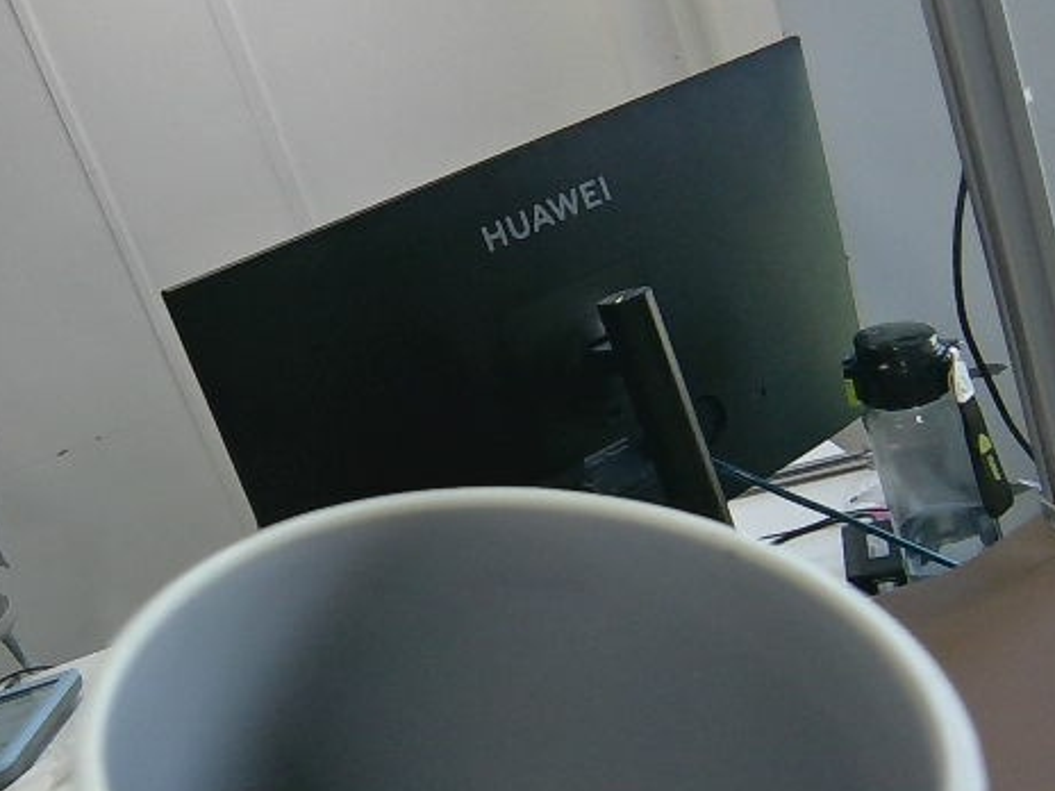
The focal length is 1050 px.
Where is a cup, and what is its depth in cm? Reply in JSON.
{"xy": [471, 739], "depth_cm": 14.6}
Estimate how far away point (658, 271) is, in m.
0.78
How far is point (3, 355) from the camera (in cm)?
259.9
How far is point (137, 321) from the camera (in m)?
2.59
